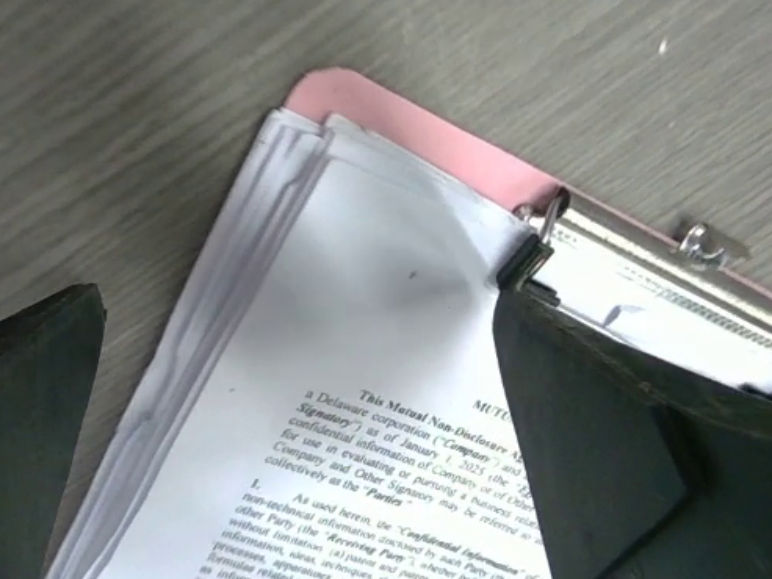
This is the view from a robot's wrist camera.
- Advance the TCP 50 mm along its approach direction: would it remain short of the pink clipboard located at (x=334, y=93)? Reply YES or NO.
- NO.
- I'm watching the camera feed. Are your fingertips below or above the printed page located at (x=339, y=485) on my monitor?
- Above.
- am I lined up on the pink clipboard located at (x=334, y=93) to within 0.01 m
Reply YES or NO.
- NO.
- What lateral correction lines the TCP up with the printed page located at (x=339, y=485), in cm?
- Right 1.1 cm.
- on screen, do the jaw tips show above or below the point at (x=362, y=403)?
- Above.
